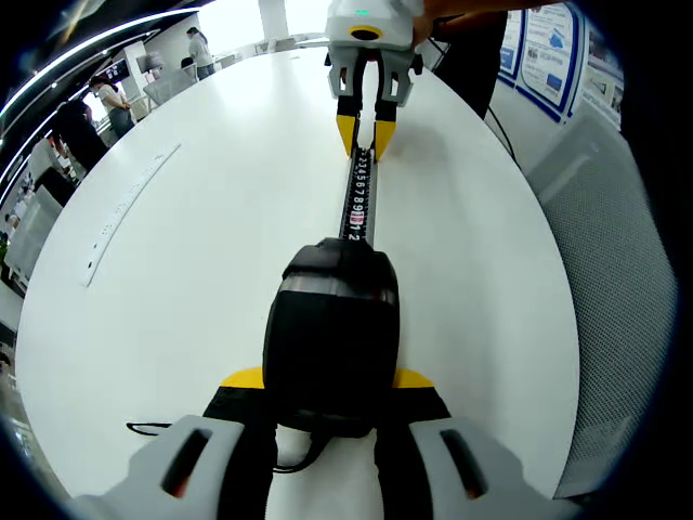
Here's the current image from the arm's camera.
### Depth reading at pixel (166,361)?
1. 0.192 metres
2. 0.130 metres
2

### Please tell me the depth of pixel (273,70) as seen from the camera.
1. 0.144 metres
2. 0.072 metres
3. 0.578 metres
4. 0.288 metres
3

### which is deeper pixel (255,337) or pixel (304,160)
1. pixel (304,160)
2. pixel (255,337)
1

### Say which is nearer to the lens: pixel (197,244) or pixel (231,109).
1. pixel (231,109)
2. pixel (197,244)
2

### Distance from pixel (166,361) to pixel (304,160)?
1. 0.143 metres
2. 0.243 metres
2

